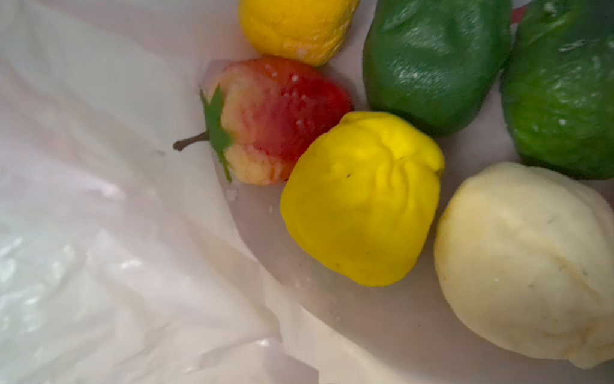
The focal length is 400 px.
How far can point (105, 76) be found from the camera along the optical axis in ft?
0.855

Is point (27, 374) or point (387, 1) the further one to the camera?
point (27, 374)

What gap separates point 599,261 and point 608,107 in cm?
5.7

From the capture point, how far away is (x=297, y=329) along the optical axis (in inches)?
8.34

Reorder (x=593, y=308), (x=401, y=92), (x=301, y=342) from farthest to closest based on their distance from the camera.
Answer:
(x=301, y=342), (x=401, y=92), (x=593, y=308)

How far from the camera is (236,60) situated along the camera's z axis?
0.810 ft

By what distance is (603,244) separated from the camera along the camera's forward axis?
15.0 centimetres

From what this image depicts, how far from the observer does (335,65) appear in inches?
9.24

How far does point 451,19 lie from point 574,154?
0.074 meters

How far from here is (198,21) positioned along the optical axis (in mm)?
256

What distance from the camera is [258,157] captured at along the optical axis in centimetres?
19.9

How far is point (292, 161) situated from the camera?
7.83 inches

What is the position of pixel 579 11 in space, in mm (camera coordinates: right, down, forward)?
(111, -68, 171)

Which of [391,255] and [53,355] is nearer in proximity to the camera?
[391,255]

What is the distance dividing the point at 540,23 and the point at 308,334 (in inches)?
6.79

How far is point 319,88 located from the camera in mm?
204

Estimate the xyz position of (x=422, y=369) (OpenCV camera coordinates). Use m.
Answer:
(0.058, 0.084, 0.198)

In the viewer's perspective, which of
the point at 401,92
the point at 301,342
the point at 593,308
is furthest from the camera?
the point at 301,342

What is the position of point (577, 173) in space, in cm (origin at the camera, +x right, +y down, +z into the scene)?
(11.7, -0.7, 17.6)

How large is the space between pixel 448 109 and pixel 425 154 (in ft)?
0.077

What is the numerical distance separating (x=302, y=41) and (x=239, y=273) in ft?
0.390

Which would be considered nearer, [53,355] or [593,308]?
[593,308]

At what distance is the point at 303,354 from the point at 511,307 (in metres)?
0.105
